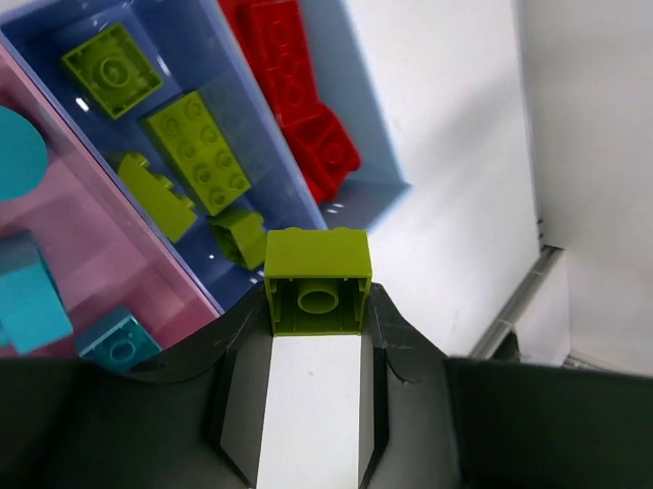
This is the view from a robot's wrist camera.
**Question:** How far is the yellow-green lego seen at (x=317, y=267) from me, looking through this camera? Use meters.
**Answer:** 0.123

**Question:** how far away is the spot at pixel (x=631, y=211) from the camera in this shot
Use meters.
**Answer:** 0.560

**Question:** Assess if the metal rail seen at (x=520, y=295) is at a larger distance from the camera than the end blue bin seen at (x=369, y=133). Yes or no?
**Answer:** yes

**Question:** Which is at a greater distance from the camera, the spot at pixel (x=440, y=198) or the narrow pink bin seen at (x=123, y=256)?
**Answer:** spot at pixel (x=440, y=198)

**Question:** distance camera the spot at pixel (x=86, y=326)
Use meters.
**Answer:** 0.223

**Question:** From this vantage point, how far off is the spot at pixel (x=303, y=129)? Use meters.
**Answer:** 0.250

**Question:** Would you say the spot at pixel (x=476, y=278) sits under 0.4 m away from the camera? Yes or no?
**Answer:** no

